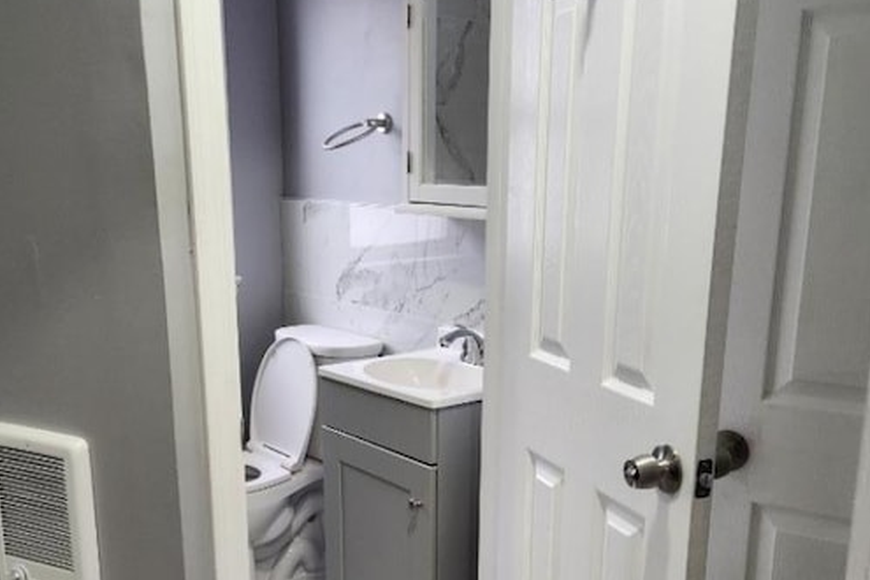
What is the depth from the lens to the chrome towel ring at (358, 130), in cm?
288.5
